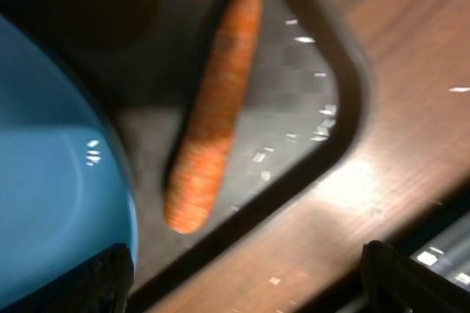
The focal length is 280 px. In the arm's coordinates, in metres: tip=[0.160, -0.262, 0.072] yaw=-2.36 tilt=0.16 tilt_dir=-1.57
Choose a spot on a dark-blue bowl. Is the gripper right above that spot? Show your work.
Dark-blue bowl: at (35, 174)
Going straight down, the gripper lands at: (228, 170)
Gap right in the picture ≈ -0.107 m
Gap up in the picture ≈ 0.002 m
Picture right, in the arm's axes = (cos(yaw), sin(yaw)) = (cos(-2.36), sin(-2.36)) = (-0.710, -0.704)
Picture up, in the arm's axes = (-sin(yaw), cos(yaw)) = (0.704, -0.710)
Move = gap right * picture right + gap up * picture up = -0.107 * (-0.710, -0.704) + 0.002 * (0.704, -0.710) = (0.077, 0.074) m
Goal = tip + move = (0.160, -0.262) + (0.077, 0.074) = (0.237, -0.188) m
Length of the move = sqrt(0.077^2 + 0.074^2) = 0.107 m
Lined up (within 0.02 m)? 0.107 >= 0.02, so no
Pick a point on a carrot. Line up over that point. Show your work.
Carrot: at (208, 138)
Going straight down, the gripper lands at: (228, 170)
Gap right in the picture ≈ -0.011 m
Gap up in the picture ≈ 0.025 m
Picture right, in the arm's axes = (cos(yaw), sin(yaw)) = (cos(-2.36), sin(-2.36)) = (-0.710, -0.704)
Picture up, in the arm's axes = (-sin(yaw), cos(yaw)) = (0.704, -0.710)
Move = gap right * picture right + gap up * picture up = -0.011 * (-0.710, -0.704) + 0.025 * (0.704, -0.710) = (0.025, -0.010) m
Goal = tip + move = (0.160, -0.262) + (0.025, -0.010) = (0.185, -0.272) m
Length of the move = sqrt(0.025^2 + (-0.010)^2) = 0.027 m
Lined up before the move (within 0.02 m)? 0.027 >= 0.02, so no
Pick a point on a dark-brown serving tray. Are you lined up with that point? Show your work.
Dark-brown serving tray: at (346, 113)
Going straight down, the gripper lands at: (228, 170)
Gap right in the picture ≈ 0.066 m
Gap up in the picture ≈ 0.035 m
Picture right, in the arm's axes = (cos(yaw), sin(yaw)) = (cos(-2.36), sin(-2.36)) = (-0.710, -0.704)
Picture up, in the arm's axes = (-sin(yaw), cos(yaw)) = (0.704, -0.710)
Move = gap right * picture right + gap up * picture up = 0.066 * (-0.710, -0.704) + 0.035 * (0.704, -0.710) = (-0.022, -0.071) m
Goal = tip + move = (0.160, -0.262) + (-0.022, -0.071) = (0.138, -0.333) m
Length of the move = sqrt((-0.022)^2 + (-0.071)^2) = 0.074 m
Lined up (within 0.02 m)? 0.074 >= 0.02, so no
